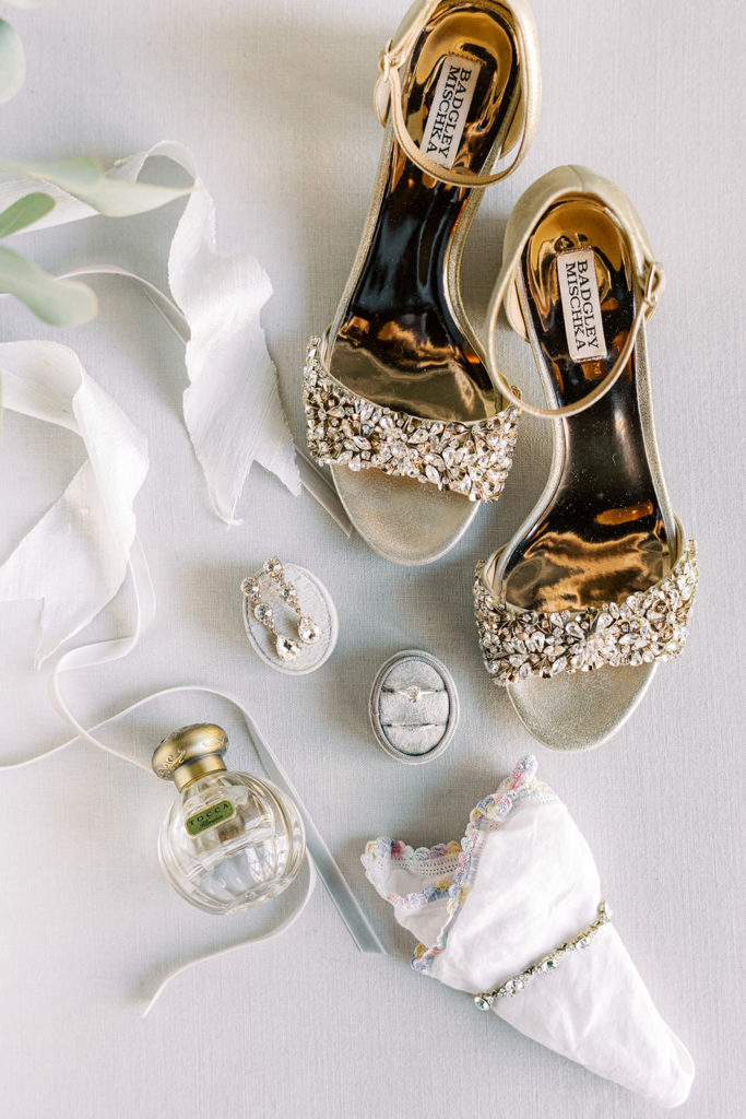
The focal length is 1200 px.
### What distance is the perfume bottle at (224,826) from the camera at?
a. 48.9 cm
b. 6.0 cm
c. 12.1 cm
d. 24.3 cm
a

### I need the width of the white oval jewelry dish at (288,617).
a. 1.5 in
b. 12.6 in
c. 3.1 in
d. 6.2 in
a

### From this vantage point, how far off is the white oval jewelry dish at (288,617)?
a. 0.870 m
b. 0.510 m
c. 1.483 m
b

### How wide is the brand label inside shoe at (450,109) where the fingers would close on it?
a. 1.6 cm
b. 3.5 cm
a

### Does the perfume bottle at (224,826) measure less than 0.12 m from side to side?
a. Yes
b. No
a

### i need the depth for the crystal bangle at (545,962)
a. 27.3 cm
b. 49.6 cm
b

